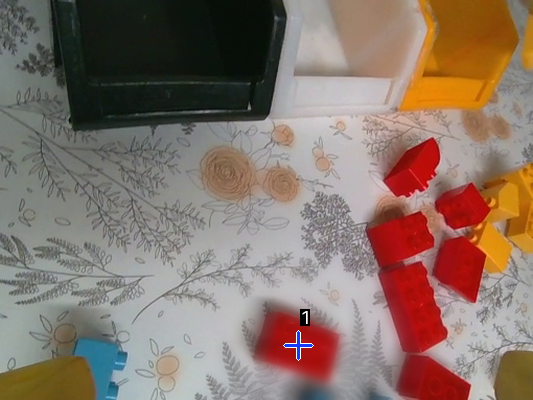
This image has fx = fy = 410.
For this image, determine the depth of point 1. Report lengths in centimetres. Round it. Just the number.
25
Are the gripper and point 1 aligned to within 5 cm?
no
